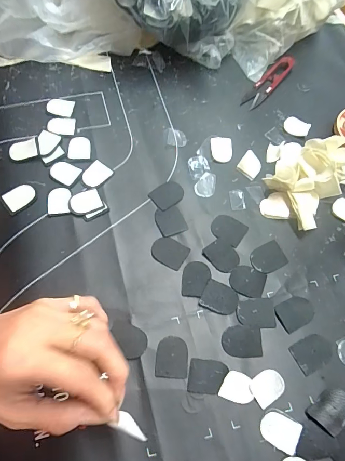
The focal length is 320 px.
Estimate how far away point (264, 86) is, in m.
0.407
